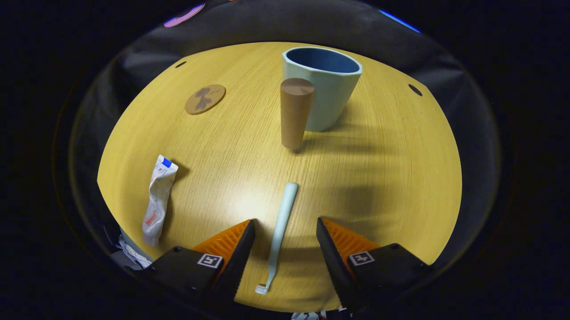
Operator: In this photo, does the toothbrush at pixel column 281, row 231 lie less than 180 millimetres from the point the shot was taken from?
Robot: Yes
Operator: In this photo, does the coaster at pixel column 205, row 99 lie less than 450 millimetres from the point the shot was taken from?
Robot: Yes
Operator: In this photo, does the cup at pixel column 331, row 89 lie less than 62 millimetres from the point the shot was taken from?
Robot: No
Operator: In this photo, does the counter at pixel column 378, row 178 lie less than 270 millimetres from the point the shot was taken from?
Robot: Yes
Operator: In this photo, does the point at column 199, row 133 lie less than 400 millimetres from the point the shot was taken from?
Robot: Yes
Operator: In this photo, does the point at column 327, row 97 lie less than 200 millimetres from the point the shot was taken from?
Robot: Yes
